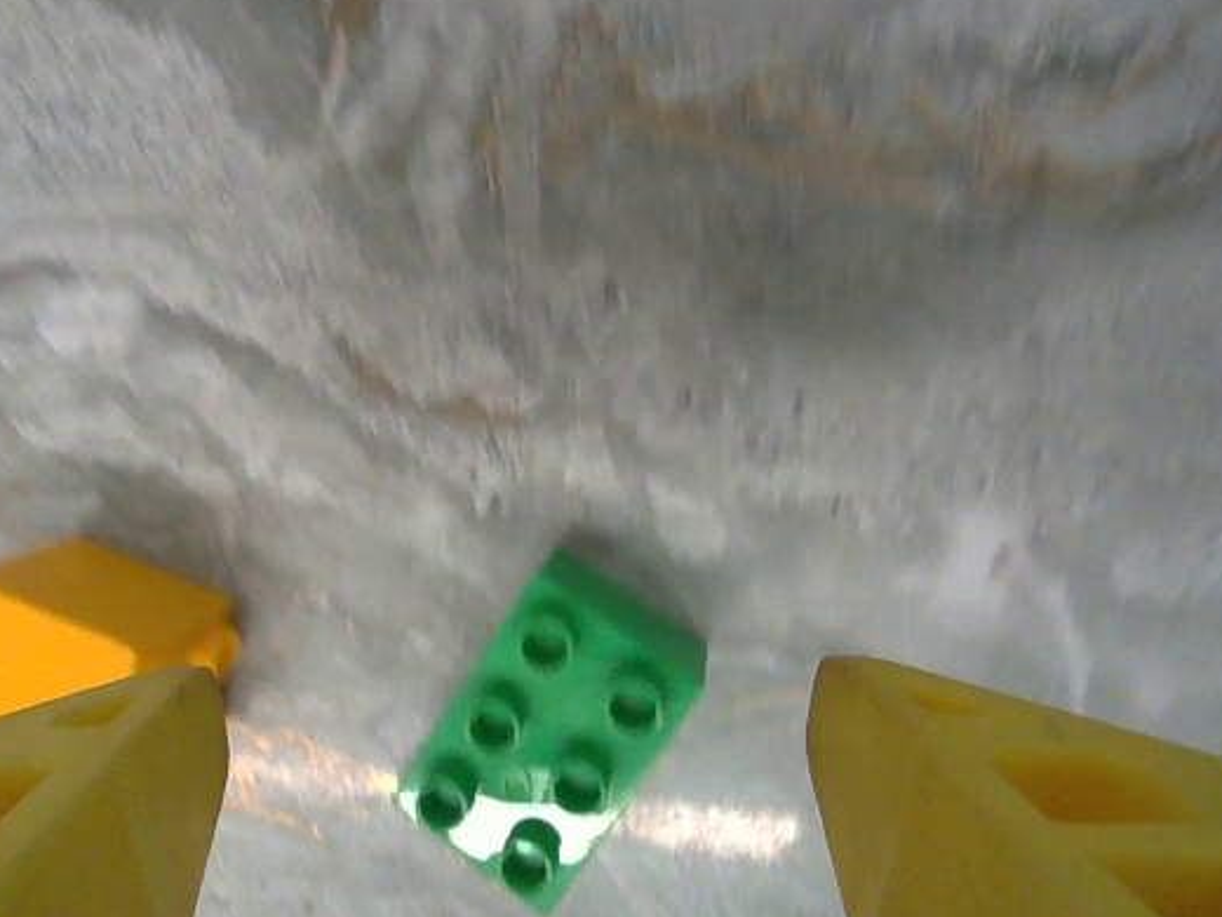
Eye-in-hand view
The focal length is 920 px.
1. Would a gripper moving from the orange-yellow brick seen at x=74, y=617 to the green lego seen at x=586, y=683 need to go leftward in the frame?
no
2. Is it untrue that the green lego seen at x=586, y=683 is not right of the orange-yellow brick seen at x=74, y=617?
yes
